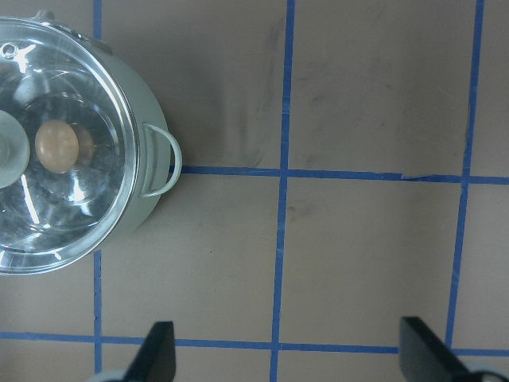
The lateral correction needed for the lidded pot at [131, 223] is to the left.
